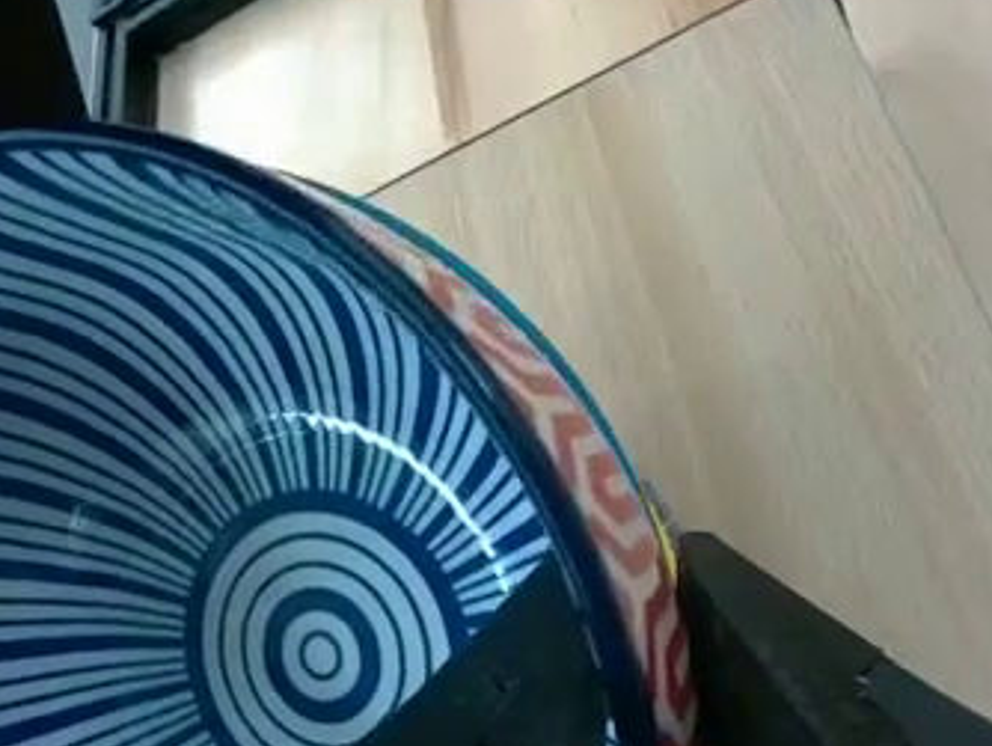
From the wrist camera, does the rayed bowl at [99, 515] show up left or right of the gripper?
left
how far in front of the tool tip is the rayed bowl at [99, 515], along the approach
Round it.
4 centimeters
